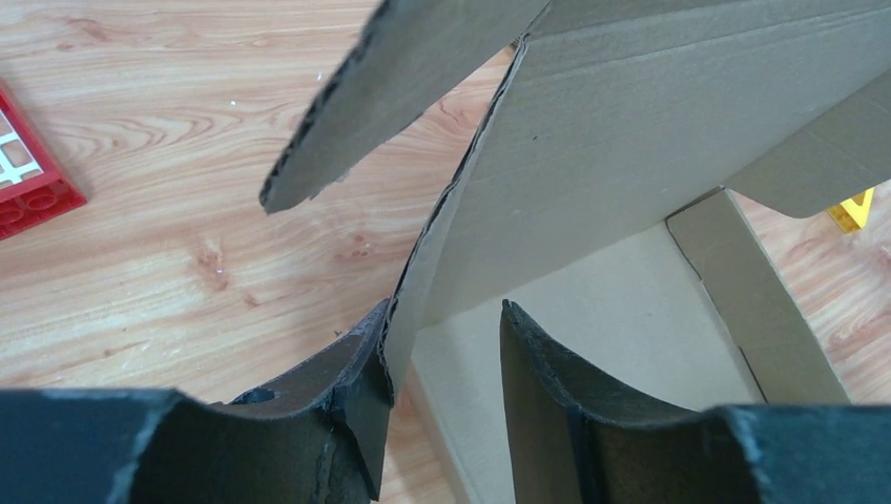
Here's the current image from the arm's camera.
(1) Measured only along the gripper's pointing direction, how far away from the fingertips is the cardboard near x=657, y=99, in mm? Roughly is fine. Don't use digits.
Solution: fifty-one millimetres
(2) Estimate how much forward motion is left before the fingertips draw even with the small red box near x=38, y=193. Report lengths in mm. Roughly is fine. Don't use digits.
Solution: ninety-two millimetres
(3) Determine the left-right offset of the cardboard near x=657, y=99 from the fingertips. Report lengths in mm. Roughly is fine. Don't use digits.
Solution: sixty-seven millimetres to the right
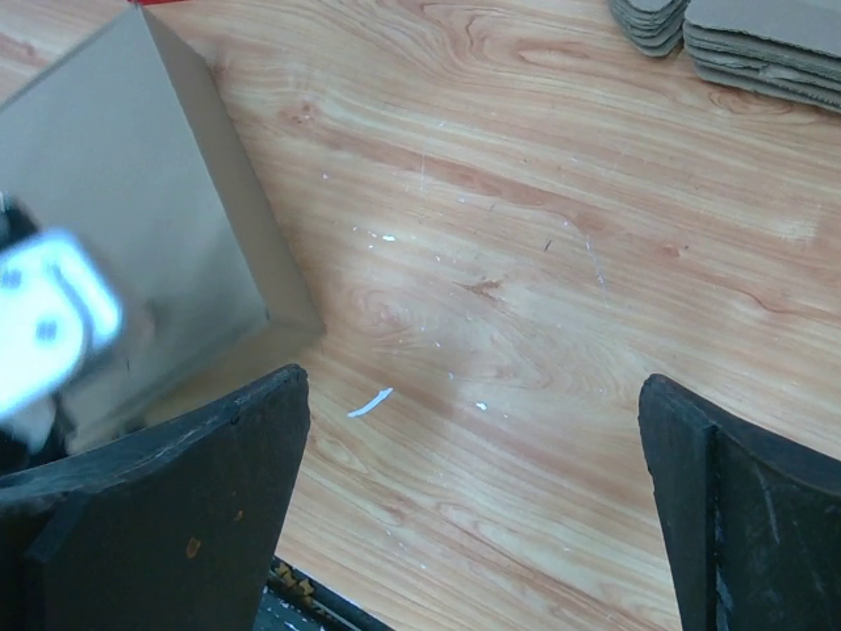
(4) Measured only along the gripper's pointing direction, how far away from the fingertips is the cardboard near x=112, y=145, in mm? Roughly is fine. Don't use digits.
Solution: two hundred thirty-two millimetres
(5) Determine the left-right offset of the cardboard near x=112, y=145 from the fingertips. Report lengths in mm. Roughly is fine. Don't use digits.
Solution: two hundred forty-three millimetres to the left
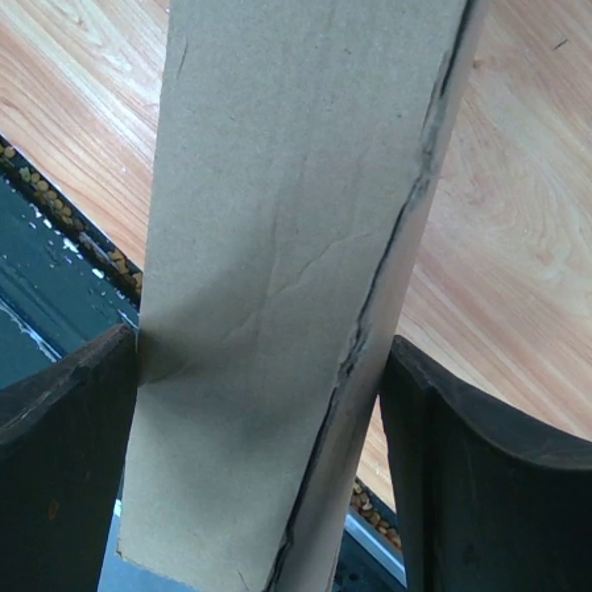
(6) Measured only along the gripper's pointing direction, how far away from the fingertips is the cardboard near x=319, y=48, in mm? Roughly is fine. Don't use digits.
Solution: nineteen millimetres
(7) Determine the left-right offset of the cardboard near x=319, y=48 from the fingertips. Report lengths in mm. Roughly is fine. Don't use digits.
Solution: thirteen millimetres to the right
